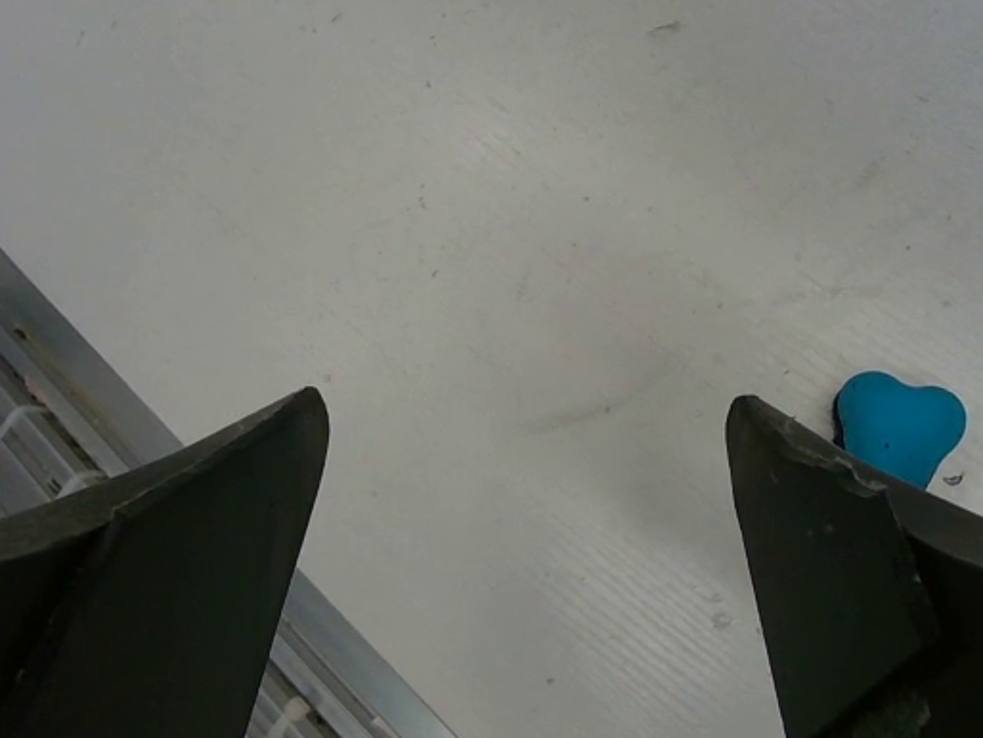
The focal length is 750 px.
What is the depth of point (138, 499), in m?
0.090
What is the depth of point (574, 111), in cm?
31.9
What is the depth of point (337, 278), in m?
0.337
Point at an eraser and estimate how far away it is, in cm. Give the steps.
Position in the image: (897, 425)
Endpoints: (838, 394), (953, 449)
Size in pixels = √((953 − 838)² + (449 − 394)²) = 127 px
True size ≈ 3.9 cm
Distance from the camera = focal length × true size ÷ size in pixels = 750 × 3.9 ÷ 127 = 23.0 cm
